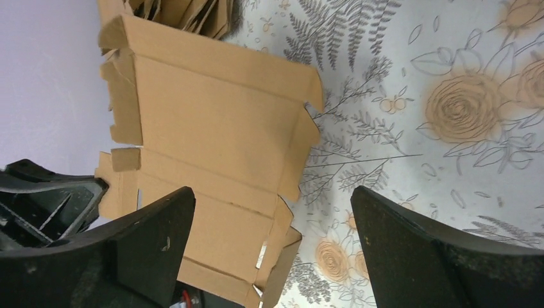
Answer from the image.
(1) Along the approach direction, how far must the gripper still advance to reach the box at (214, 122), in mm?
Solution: 64 mm.
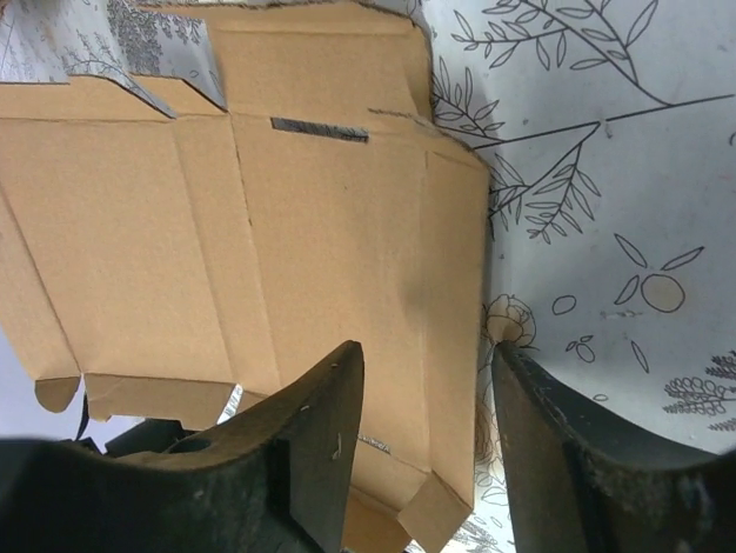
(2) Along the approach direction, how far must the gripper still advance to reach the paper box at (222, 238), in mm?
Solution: 61 mm.
